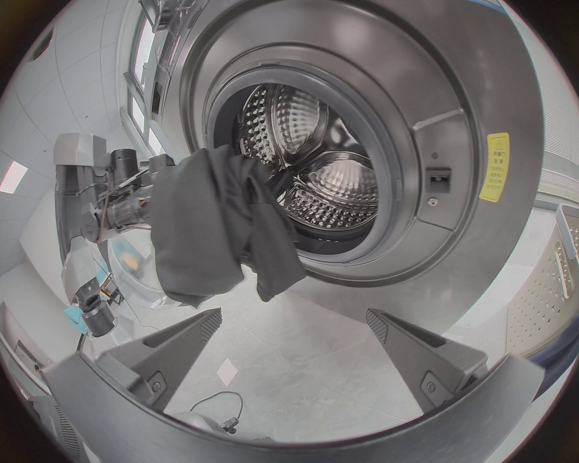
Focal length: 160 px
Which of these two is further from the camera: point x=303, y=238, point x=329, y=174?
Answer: point x=329, y=174
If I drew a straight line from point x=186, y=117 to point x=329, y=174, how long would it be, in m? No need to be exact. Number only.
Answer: 0.42
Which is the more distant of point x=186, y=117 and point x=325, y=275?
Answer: point x=325, y=275
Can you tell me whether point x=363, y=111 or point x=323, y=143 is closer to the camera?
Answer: point x=363, y=111
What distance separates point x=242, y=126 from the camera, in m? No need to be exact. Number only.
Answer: 0.25
